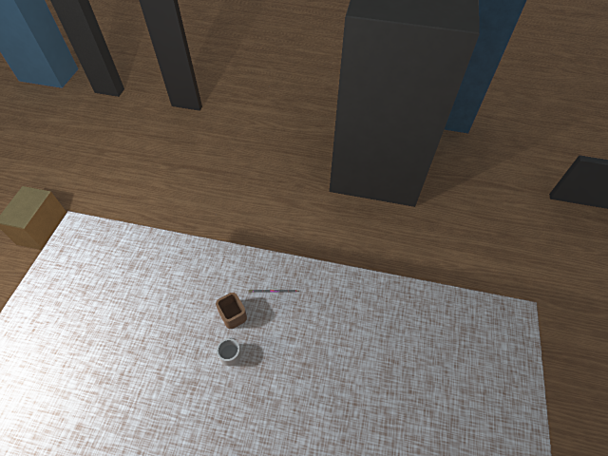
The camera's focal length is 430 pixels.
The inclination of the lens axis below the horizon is 56 degrees.
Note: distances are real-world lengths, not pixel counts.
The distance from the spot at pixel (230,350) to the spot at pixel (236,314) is 0.097 m.
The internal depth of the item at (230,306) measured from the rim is 0.047 m.
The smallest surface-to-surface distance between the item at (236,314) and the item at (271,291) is 0.039 m.
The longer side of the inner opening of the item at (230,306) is 0.060 m.
